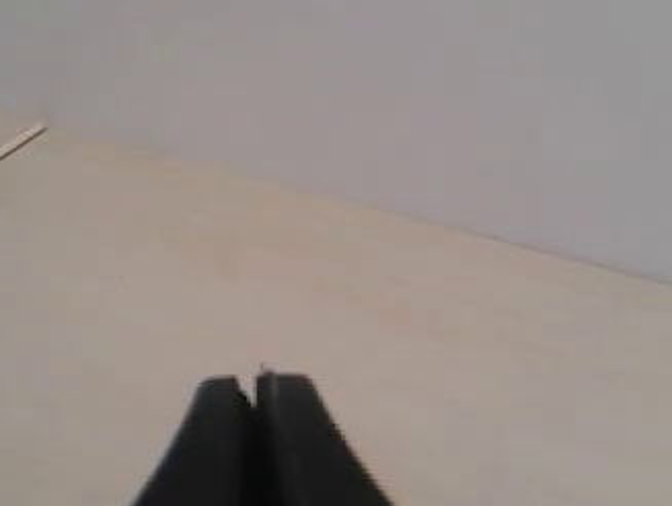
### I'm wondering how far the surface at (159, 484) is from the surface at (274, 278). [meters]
0.501

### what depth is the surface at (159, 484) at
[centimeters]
9.1

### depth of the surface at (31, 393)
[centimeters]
45.5

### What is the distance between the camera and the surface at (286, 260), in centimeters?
61.4

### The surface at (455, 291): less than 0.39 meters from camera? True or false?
false

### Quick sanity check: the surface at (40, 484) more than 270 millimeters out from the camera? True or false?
true

